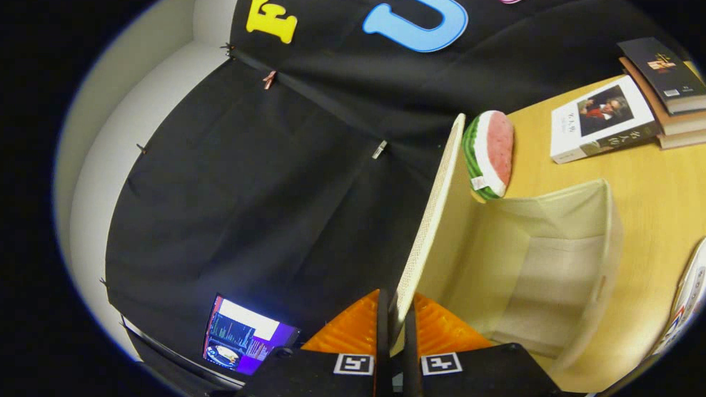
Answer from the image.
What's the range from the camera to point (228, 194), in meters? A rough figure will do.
0.89 meters.

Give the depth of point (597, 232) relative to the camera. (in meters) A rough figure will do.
0.20 meters.

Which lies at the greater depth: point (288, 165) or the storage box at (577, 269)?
Point (288, 165).

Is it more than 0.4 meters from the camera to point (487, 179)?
Yes.

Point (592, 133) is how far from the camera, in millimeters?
242 millimeters.

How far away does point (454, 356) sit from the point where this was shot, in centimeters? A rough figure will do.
6 centimeters.

